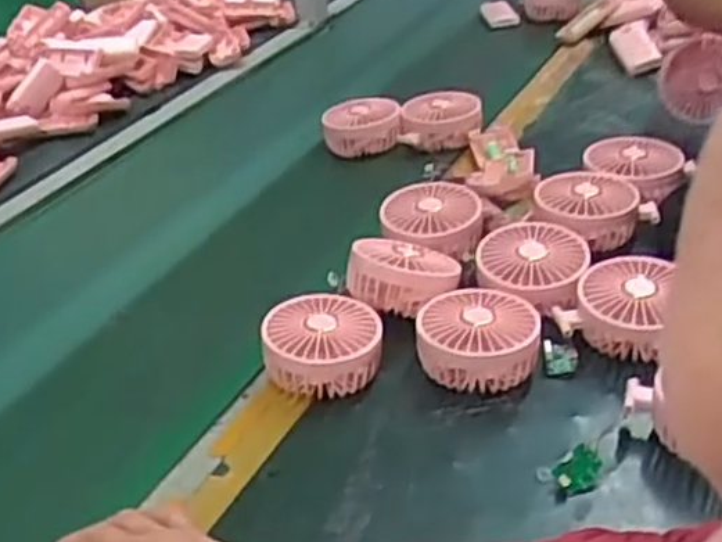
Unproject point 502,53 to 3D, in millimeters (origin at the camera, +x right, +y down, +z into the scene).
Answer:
(198, -305, 1387)

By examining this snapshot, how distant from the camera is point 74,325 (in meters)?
1.036

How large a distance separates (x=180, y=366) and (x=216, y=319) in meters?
0.073

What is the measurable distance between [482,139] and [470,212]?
0.728ft

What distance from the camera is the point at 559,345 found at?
2.468 ft

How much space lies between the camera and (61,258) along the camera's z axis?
1.037m

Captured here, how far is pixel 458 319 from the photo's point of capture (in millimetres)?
709

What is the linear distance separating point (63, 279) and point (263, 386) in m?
0.407

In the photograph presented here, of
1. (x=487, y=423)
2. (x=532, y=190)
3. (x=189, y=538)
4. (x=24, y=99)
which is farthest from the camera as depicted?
(x=24, y=99)

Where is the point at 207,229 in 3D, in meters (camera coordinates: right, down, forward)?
(-0.180, -0.049, 1.131)

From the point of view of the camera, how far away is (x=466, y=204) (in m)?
0.861

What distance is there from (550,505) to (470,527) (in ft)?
0.179

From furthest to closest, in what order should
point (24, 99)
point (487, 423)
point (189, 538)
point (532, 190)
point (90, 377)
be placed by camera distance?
point (24, 99), point (532, 190), point (90, 377), point (487, 423), point (189, 538)

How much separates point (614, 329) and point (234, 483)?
0.990ft

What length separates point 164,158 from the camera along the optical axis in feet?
3.625

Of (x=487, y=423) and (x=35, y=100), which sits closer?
(x=487, y=423)

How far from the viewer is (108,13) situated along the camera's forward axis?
1440 millimetres

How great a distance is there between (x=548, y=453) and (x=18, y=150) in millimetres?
845

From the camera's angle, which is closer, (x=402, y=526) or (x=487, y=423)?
(x=402, y=526)

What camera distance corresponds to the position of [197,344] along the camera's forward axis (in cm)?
87.2

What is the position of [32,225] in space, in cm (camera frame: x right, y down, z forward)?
(-35.3, -4.9, 102.9)

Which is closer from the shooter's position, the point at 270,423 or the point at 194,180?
the point at 270,423

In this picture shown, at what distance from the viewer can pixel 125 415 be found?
795 millimetres
